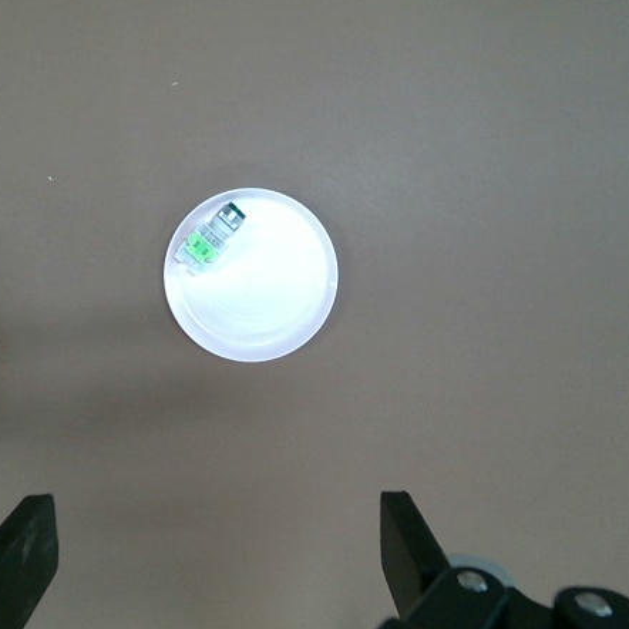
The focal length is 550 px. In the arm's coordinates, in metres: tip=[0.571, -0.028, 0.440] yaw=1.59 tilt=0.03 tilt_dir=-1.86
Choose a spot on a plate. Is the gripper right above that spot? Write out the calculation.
Plate: pixel (262, 299)
Going straight down, the gripper lands at: (254, 314)
Offset right in the picture ≈ 0.008 m
Offset up in the picture ≈ 0.017 m
Picture right, in the arm's axes = (cos(yaw), sin(yaw)) = (cos(1.59), sin(1.59)) = (-0.019, 1.000)
Picture up, in the arm's axes = (-sin(yaw), cos(yaw)) = (-1.000, -0.019)
Move = offset right × picture right + offset up × picture up = 0.008 × (-0.019, 1.000) + 0.017 × (-1.000, -0.019) = (-0.017, 0.008) m
New position = tip + move = (0.571, -0.028) + (-0.017, 0.008) = (0.554, -0.020) m
Distance to move = √((-0.017)² + 0.008²) = 0.019 m
Lined up (within 0.02 m)? 0.019 < 0.02, so yes
